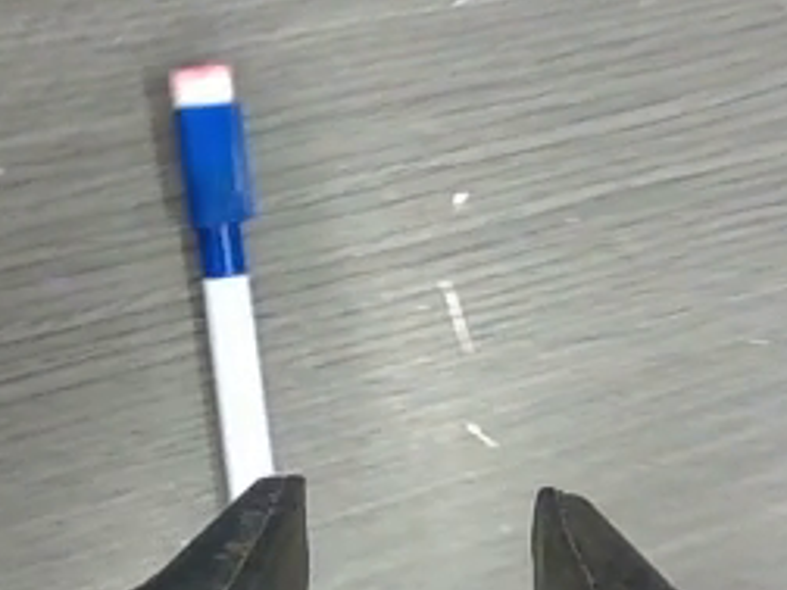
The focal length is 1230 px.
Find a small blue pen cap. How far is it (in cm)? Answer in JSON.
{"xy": [204, 92], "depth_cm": 22.9}
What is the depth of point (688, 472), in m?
0.28
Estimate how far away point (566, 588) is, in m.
0.11
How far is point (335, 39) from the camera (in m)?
0.25
